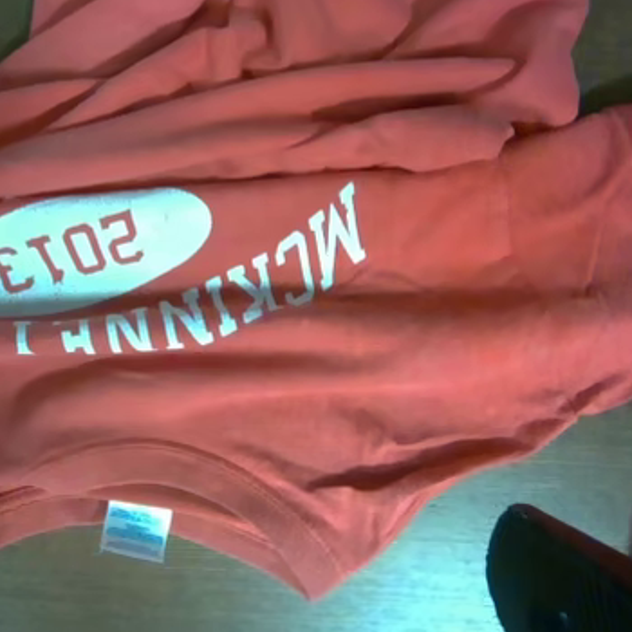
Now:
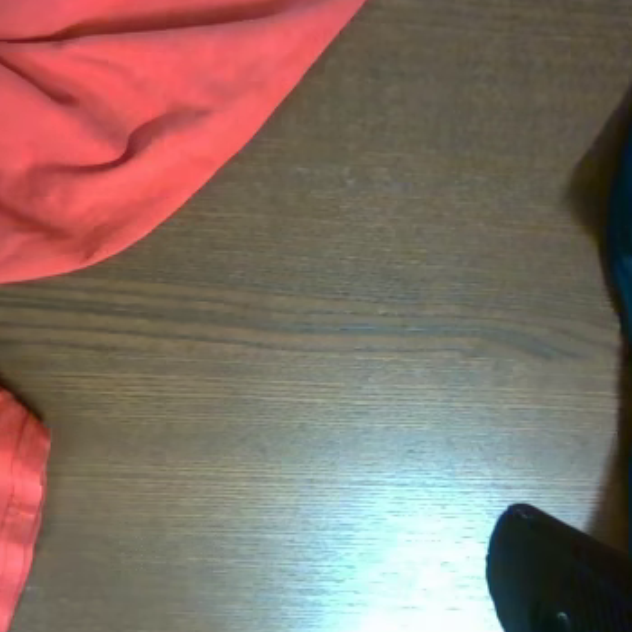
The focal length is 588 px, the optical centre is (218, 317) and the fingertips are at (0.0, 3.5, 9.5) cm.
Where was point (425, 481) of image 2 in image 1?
[449, 536]
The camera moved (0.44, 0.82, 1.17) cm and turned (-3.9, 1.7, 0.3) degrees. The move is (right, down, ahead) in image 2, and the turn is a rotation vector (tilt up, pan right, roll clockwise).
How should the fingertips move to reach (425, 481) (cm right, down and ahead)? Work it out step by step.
Same point in image 1: (449, 536)
Lens distortion: small
With the camera's turn undone = (449, 536) rotated by (3.9, -1.7, -0.3) degrees = (425, 488)
Disparity in y = 488 - 481 = 7 px, too small to triangulate
Estimated depth ~ 32.3 cm
Right of the camera = (x - centre x) * depth / focal length = (425 - 218) * 32.3 / 588 = 11.4 cm
Down from the camera = (y - centre y) * depth / focal length = (481 - 317) * 32.3 / 588 = 9.0 cm
From the fingertips = (right, down, depth) - fingertips = (11.4, 9.0, 32.3) - (0.0, 3.5, 9.5) = (11.4, 5.5, 22.8) cm
Between the fingers? no
